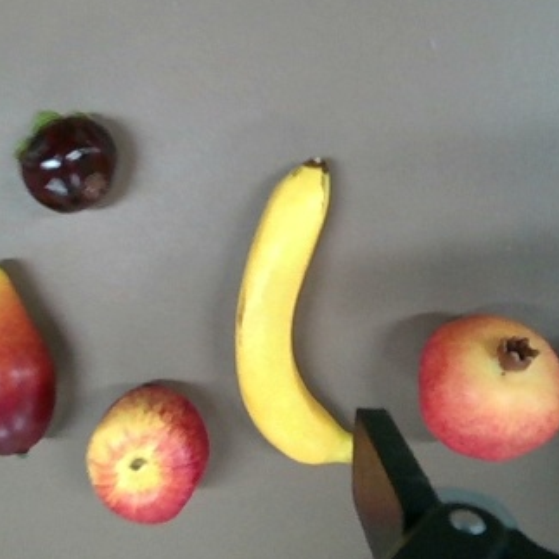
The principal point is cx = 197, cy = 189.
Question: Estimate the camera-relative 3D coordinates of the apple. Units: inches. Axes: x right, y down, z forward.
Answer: (-1.1, 5.9, 15.0)

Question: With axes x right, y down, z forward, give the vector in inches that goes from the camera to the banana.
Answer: (2.0, 2.9, 15.5)

